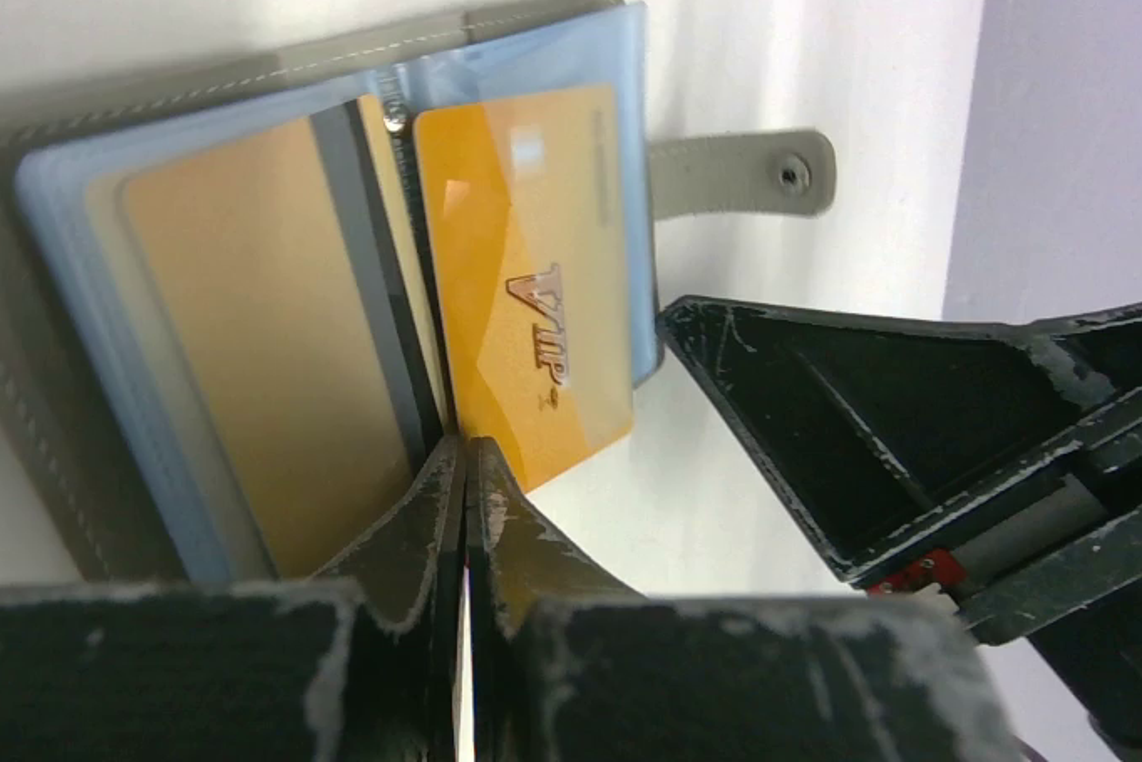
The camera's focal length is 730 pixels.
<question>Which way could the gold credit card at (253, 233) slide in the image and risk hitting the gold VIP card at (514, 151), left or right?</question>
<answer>Right</answer>
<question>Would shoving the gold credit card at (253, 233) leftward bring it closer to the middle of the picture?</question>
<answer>No</answer>
